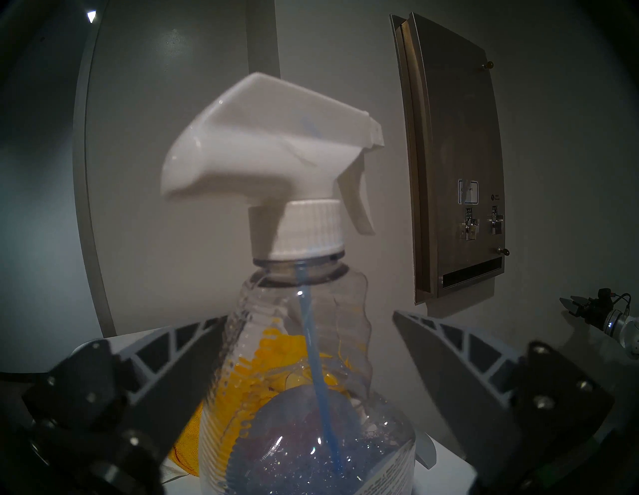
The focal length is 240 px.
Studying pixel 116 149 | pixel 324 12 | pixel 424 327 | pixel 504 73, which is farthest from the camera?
pixel 504 73

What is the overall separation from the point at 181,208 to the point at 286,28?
1.528 ft

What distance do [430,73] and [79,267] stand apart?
94.8 cm

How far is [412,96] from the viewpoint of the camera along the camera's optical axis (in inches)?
19.92

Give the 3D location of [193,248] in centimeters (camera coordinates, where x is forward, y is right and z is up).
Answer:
(60.9, -32.4, 0.1)

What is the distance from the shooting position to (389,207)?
1.716 ft

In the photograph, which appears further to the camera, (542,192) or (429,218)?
(542,192)

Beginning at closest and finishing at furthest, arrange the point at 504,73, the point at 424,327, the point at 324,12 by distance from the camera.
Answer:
the point at 424,327, the point at 324,12, the point at 504,73

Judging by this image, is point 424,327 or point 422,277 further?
point 422,277

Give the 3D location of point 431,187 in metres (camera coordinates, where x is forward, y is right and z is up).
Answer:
(0.509, 0.244, 0.133)

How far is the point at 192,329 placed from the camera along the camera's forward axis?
0.085 m

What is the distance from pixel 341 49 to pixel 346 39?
0.030m

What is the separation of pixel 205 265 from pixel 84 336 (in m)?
0.383

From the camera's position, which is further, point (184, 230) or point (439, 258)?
point (184, 230)

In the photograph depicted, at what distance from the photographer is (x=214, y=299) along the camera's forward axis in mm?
642

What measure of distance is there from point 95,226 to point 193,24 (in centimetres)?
59.6

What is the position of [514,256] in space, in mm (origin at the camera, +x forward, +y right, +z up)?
(784, 696, -29)

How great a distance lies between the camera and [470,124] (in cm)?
54.1

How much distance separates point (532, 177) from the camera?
760 mm

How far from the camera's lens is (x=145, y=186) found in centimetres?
54.8

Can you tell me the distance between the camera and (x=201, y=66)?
0.560 m

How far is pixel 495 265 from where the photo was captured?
2.089ft

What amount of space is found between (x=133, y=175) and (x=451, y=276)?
80.7 centimetres
